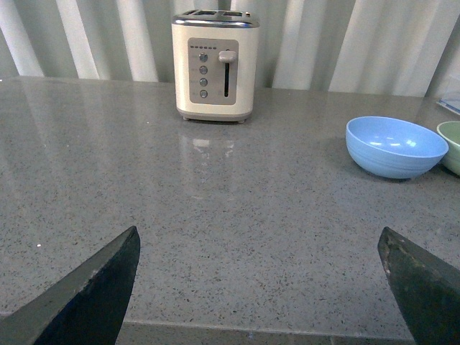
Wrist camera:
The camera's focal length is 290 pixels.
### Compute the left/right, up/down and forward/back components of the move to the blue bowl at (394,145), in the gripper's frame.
Go 254 millimetres to the right, 114 millimetres down and 338 millimetres forward.

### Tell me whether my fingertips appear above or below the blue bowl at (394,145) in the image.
In the image, the fingertips are below the blue bowl at (394,145).

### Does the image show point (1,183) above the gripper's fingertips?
Yes.

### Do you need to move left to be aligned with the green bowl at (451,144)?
No

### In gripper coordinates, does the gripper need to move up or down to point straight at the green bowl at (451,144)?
Move down.

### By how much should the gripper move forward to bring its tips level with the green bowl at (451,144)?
284 millimetres in the pointing direction.

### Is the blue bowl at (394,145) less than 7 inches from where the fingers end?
No

